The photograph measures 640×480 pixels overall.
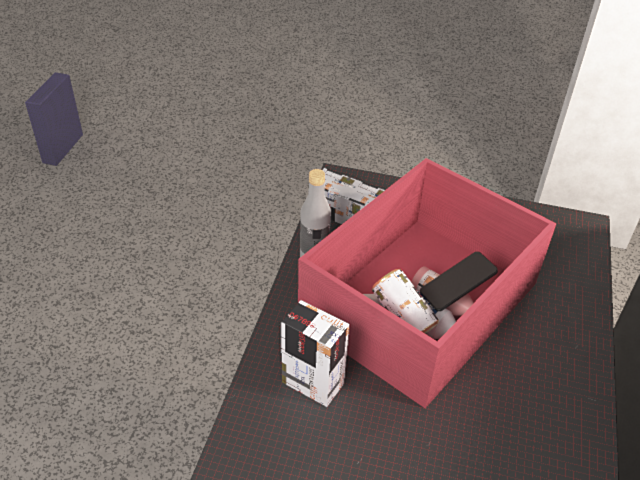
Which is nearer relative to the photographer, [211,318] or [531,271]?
[531,271]

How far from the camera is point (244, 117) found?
3250 millimetres

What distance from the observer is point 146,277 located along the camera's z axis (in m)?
2.543

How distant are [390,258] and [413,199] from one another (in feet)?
0.443

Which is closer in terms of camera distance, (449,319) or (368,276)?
(449,319)

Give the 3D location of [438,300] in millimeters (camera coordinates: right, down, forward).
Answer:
(222, 113, 1386)

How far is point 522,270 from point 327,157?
1764 mm

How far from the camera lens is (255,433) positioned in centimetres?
125.6

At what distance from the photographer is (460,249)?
1591 millimetres

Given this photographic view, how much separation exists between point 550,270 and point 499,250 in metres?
0.124

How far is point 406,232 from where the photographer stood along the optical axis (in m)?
1.624

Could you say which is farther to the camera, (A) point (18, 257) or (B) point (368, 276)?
(A) point (18, 257)

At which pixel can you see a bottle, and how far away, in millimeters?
(314,213), 1435 millimeters

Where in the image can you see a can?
[404,301]

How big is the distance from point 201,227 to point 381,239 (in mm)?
1318

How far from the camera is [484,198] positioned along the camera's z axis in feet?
4.870

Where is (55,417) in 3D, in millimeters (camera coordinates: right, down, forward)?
(-762, 512, 2136)

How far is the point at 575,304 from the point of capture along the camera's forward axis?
4.891 feet

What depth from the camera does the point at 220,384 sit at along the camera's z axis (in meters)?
2.235
